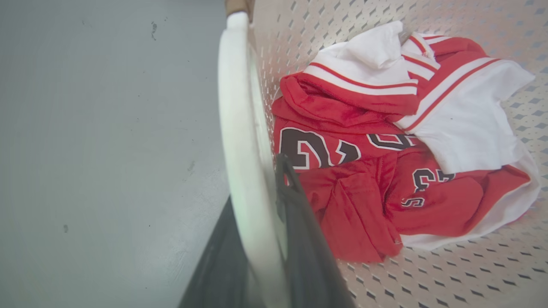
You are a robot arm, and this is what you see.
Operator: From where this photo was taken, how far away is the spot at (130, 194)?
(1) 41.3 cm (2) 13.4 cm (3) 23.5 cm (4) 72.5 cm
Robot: 3
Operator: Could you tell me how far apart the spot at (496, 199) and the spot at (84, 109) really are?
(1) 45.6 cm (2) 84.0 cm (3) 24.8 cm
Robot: 1
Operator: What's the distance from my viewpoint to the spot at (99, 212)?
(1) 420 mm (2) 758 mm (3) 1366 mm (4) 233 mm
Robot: 4
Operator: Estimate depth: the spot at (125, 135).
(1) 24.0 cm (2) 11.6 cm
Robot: 1
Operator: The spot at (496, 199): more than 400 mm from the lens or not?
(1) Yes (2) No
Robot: 2
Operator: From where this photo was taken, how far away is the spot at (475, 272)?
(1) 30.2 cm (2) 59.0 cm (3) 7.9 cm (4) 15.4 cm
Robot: 4
